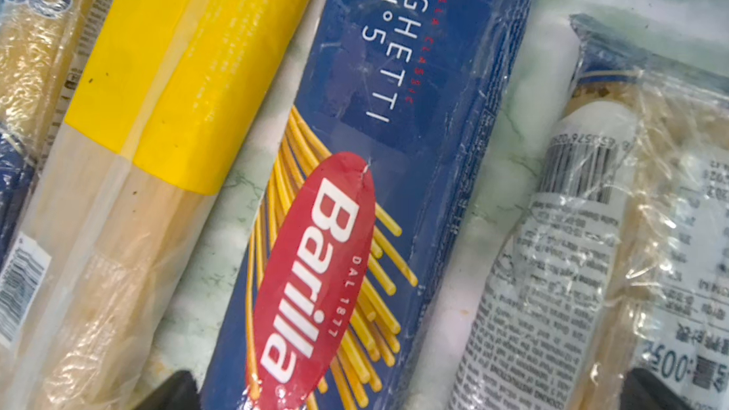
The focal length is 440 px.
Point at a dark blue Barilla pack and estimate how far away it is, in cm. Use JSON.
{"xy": [423, 22], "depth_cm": 15.5}
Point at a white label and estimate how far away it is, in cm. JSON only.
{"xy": [550, 271], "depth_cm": 13.9}
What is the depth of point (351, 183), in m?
0.149
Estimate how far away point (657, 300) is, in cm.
13.3
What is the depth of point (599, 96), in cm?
14.6
